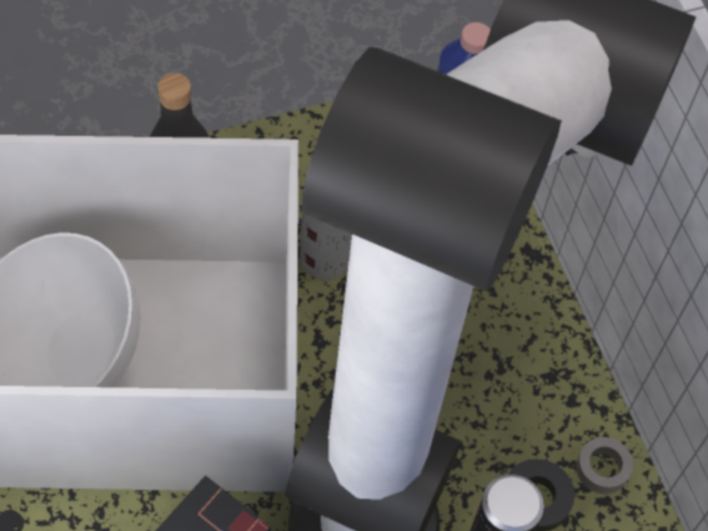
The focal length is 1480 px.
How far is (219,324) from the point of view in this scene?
1.506 meters

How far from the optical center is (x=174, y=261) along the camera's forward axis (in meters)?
1.539

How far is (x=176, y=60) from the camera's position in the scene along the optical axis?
2.795 metres

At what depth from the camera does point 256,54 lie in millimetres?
2812

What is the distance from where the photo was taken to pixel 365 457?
1151 mm

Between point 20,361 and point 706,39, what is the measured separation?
723mm

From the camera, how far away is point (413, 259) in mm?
866

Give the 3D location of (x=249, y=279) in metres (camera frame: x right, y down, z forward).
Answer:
(-0.109, 0.014, 1.533)

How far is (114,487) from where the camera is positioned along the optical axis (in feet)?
4.637

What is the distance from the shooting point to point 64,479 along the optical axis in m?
1.392

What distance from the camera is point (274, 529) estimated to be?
4.613 ft

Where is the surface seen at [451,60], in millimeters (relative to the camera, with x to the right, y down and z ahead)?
(100, -212, 1538)

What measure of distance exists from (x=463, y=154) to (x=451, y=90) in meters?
0.045

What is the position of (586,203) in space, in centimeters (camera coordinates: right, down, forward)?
(27.9, -7.5, 179.9)
